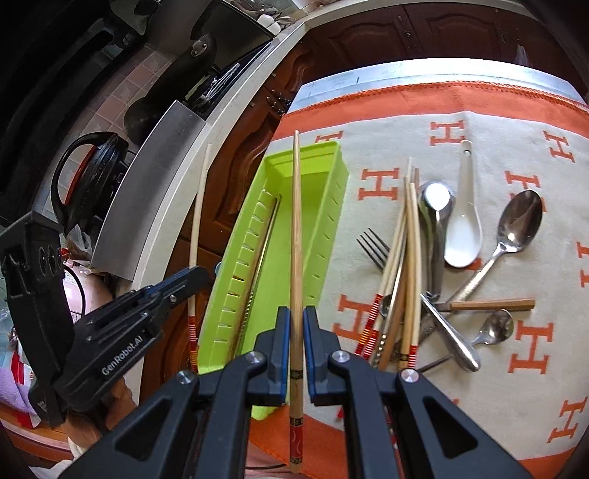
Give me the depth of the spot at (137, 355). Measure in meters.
0.09
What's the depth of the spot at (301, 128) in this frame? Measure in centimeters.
35
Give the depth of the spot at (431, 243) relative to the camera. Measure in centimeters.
17
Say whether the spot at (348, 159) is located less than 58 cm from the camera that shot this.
Yes
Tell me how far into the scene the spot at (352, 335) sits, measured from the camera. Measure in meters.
0.19
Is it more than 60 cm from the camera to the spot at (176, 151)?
No
